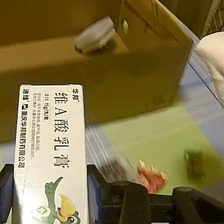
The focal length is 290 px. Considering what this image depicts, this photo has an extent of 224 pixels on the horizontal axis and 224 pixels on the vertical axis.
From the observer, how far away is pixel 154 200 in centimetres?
10.0

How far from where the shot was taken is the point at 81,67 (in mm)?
302

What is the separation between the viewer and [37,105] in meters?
0.16

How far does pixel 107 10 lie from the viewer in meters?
0.51

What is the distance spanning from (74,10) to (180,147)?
29.2 cm

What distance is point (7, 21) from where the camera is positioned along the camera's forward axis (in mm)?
442

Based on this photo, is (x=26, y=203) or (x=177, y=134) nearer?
(x=26, y=203)

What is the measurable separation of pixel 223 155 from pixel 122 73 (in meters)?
0.20

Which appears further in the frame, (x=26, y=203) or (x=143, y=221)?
(x=26, y=203)

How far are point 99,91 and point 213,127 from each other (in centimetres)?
20.8

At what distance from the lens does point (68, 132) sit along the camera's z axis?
15.2 centimetres

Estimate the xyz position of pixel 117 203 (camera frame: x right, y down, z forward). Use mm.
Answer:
(3, 34, 104)

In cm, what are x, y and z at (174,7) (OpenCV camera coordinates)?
(23.9, -37.5, 98.0)

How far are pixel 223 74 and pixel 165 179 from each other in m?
0.20

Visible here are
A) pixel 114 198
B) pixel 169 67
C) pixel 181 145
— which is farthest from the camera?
pixel 181 145

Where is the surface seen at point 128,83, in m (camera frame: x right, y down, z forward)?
(0.021, -0.035, 0.357)

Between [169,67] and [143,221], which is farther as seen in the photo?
[169,67]

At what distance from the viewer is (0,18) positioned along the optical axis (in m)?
0.43

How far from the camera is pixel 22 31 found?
0.47m

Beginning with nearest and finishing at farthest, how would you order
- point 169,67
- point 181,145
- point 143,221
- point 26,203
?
point 143,221 < point 26,203 < point 169,67 < point 181,145

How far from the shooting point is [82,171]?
142 mm

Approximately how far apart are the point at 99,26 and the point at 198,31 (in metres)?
0.81

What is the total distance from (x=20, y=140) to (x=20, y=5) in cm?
35.7
